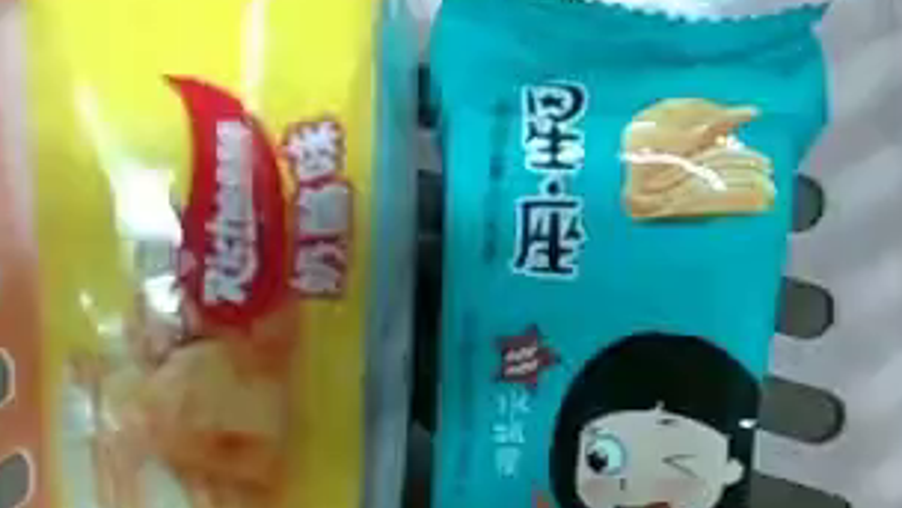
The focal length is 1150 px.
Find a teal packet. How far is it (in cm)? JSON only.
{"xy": [621, 147], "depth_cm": 15.7}
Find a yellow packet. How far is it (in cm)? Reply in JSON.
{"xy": [221, 34], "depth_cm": 9.7}
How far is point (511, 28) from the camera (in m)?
0.163
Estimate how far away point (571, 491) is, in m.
0.162
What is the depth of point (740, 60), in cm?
15.9
